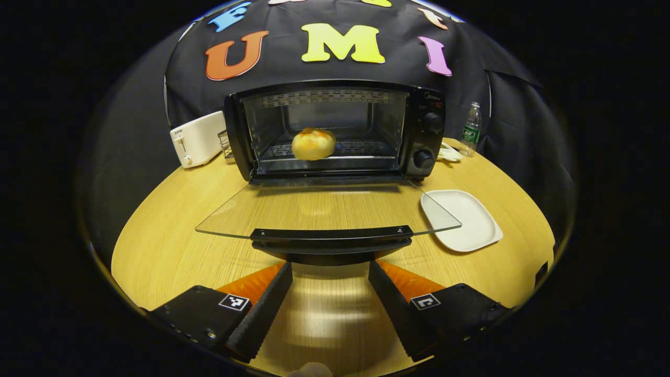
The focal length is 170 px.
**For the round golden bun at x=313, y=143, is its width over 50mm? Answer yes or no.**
Yes.

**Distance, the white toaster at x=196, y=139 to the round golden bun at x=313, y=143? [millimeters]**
354mm.

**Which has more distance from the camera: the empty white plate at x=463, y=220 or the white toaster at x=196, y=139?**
The white toaster.

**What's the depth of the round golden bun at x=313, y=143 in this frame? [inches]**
8.7in.

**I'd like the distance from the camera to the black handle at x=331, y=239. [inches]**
4.3in.

